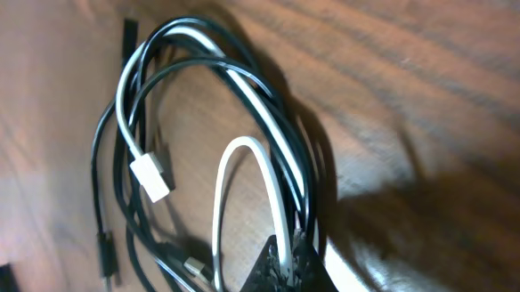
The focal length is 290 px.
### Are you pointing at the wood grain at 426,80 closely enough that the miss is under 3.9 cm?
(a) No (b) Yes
a

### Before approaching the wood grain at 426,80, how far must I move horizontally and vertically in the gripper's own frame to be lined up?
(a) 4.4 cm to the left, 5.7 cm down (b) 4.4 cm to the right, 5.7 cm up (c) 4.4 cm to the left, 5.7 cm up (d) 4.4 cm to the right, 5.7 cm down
b

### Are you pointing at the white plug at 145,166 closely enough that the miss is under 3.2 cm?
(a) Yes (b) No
b

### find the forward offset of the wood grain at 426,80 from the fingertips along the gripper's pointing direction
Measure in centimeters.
1.8 cm

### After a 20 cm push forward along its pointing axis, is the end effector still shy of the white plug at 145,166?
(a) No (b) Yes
a

